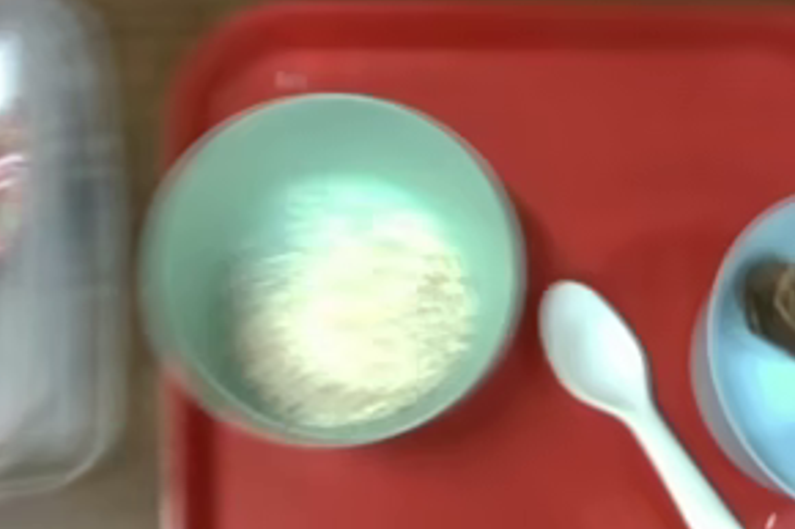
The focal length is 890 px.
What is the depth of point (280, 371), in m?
0.32
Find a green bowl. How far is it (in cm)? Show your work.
Location: (305, 141)
Edge pixels: (141, 269), (522, 269)
Size in the image = 522 - 141 = 381 px
True size ≈ 12.5 cm
Depth = focal length × true size / size in the image = 890 × 12.5 / 381 = 29.2 cm
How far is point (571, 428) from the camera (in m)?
0.34
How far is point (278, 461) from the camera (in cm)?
31.9
